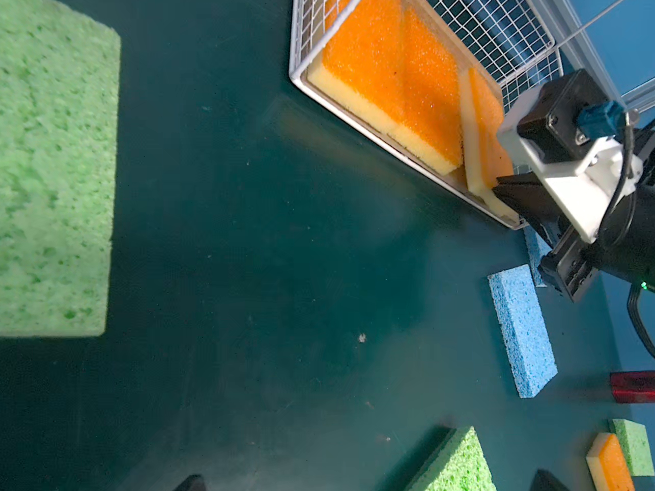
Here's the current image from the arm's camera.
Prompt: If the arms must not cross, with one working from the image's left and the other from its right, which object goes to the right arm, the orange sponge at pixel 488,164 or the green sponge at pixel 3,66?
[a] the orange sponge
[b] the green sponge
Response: a

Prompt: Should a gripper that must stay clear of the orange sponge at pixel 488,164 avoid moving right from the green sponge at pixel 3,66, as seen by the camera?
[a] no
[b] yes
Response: b

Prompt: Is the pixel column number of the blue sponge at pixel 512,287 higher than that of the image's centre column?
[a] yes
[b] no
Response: a

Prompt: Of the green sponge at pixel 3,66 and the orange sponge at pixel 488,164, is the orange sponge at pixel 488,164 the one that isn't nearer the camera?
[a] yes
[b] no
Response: a

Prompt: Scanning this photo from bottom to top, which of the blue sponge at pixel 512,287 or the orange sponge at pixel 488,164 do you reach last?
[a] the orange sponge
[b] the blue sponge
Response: a

